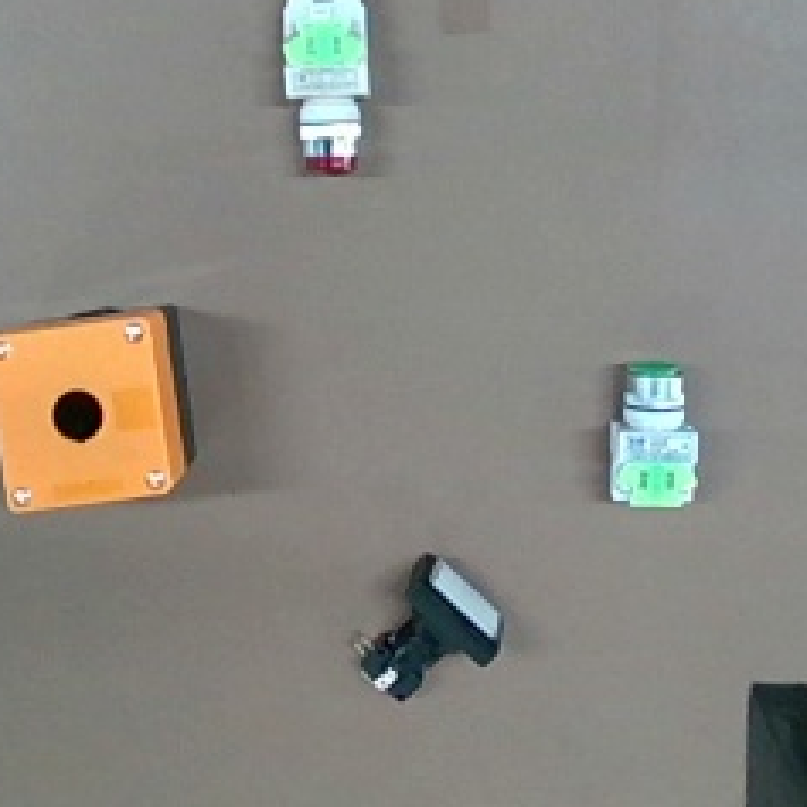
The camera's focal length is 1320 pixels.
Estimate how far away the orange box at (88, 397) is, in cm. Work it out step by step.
True span ~ 7.9 cm
Edge pixels: (78, 318), (101, 500)
Apparent span = sqrt((101 - 78)**2 + (500 - 318)**2) = 183 px
Distance from the camera = focal length * true span / apparent span = 1320 * 7.9 / 183 = 57.0 cm
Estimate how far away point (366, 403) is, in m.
0.624
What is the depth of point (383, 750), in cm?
63.1
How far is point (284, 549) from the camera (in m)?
0.626
